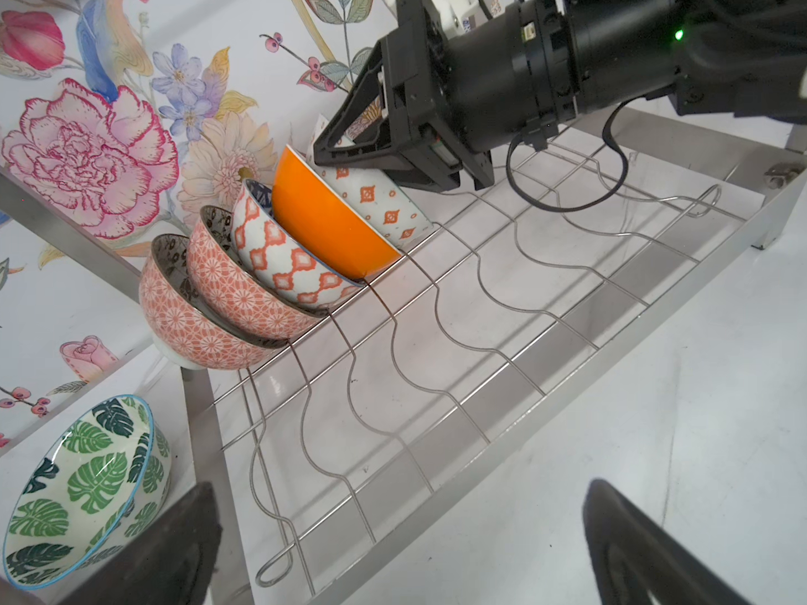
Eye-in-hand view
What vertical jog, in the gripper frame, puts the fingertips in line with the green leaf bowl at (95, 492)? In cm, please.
The TCP, moving up or down in the gripper's frame to center on the green leaf bowl at (95, 492), needs to go 19.5 cm down.
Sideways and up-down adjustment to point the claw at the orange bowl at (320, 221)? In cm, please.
I'd say 5.2 cm to the left and 1.8 cm up.
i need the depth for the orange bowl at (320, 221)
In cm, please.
Its depth is about 23.9 cm.
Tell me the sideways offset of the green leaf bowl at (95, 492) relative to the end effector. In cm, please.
Should be 25.9 cm to the left.
